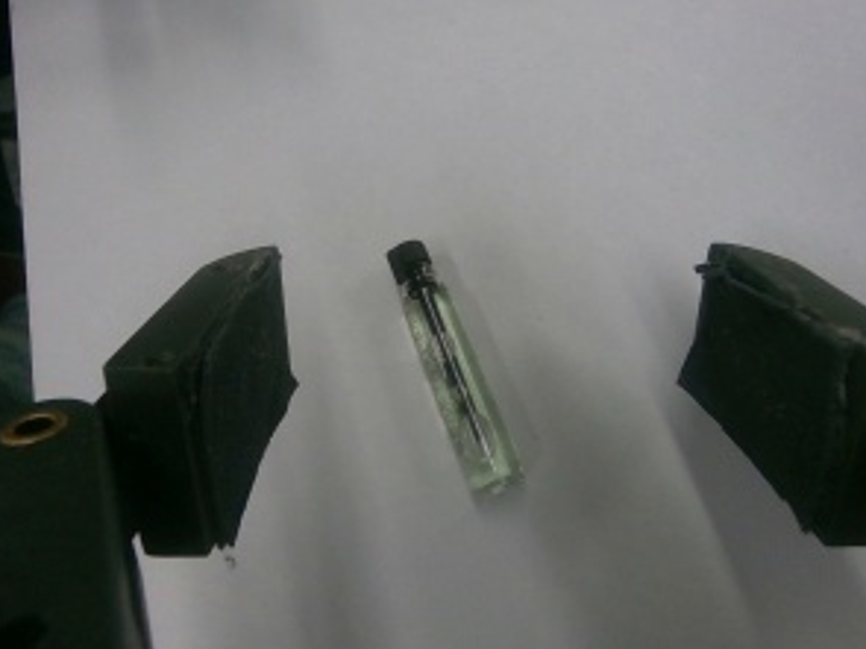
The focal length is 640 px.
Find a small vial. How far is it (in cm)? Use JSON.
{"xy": [479, 436], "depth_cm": 11.5}
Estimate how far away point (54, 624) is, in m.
0.044
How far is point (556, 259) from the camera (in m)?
0.127
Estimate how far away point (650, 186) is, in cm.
12.6
